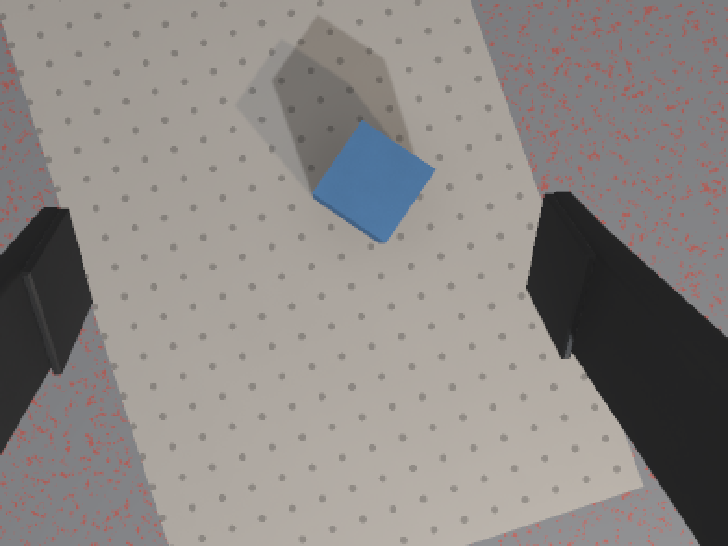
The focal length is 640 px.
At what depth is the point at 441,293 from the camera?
0.37m

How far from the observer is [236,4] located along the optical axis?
0.36 meters

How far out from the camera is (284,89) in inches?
14.23

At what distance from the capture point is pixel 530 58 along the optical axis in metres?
0.37

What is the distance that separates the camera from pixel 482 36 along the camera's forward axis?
0.37 meters

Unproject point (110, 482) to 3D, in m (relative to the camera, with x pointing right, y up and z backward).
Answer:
(-0.147, -0.120, -0.366)

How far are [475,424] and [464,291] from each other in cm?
7.6

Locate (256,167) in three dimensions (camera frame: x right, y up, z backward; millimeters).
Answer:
(-63, 62, -363)

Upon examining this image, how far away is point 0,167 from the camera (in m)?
0.35

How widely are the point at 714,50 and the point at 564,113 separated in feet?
0.31

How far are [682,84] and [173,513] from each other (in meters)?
0.38

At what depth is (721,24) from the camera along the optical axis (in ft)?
1.24

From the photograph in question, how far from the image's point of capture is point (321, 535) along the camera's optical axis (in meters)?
0.38
